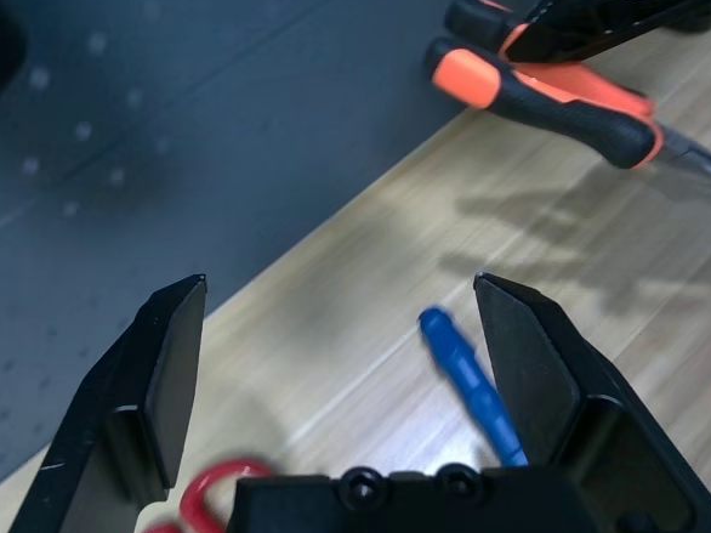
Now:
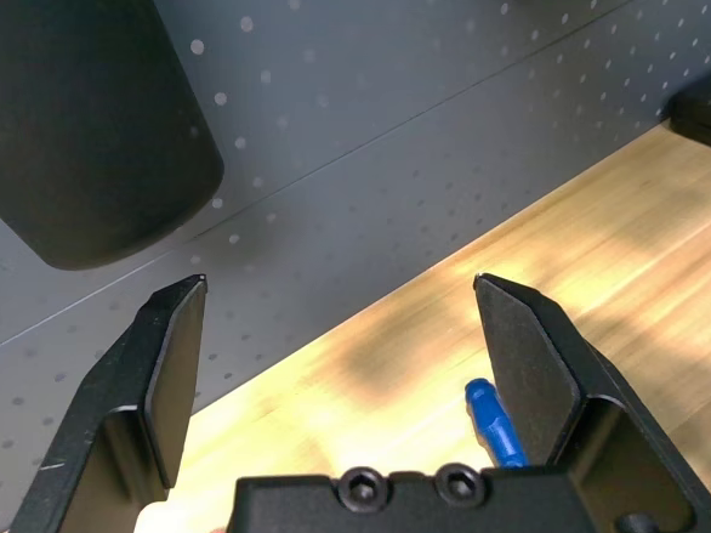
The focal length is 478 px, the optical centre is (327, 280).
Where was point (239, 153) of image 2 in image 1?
[102, 63]
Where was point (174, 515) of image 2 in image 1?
hidden
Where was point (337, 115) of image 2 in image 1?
[226, 1]
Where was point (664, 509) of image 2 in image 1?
on the gripper
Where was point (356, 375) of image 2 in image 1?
[296, 322]
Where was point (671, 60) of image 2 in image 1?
out of view
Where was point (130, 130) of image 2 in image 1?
moved
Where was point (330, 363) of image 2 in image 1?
[265, 312]
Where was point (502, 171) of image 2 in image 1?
[434, 69]
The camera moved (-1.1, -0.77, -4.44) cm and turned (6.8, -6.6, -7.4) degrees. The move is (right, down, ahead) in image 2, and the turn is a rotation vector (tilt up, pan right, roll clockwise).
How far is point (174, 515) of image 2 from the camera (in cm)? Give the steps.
Match in image 1: hidden, so can't triangulate
Depth ≈ 30.0 cm
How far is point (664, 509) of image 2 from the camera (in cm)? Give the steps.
Match in image 1: it moves with the camera, so can't triangulate
Depth ≈ 6.9 cm
